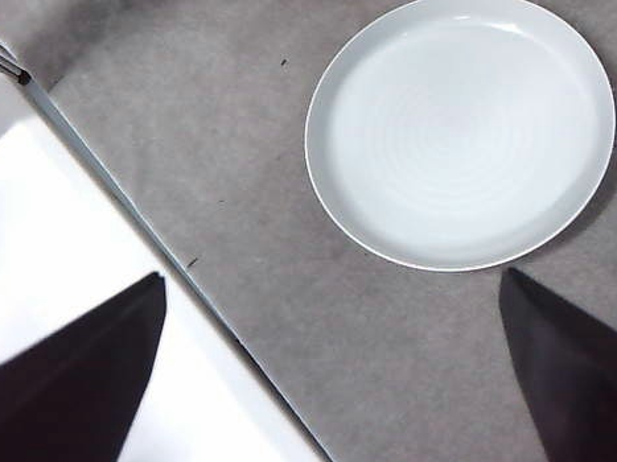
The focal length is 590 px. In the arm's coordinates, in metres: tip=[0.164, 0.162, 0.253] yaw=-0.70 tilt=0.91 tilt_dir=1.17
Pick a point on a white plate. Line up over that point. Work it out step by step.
White plate: pixel (336, 215)
Spot straight below the gripper: (483, 393)
Offset right in the picture ~ -0.075 m
Offset up in the picture ~ 0.099 m
Picture right, in the arm's axes = (cos(yaw), sin(yaw)) = (cos(-0.70), sin(-0.70)) = (0.765, -0.644)
Picture up, in the arm's axes = (-sin(yaw), cos(yaw)) = (0.644, 0.765)
Move = offset right * picture right + offset up * picture up = -0.075 * (0.765, -0.644) + 0.099 * (0.644, 0.765) = (0.006, 0.124) m
Target = tip + move = (0.164, 0.162) + (0.006, 0.124) = (0.170, 0.286) m
Length of the move = sqrt(0.006**2 + 0.124**2) = 0.124 m
Lined up before moving (within 0.02 m)? 0.124 >= 0.02, so no
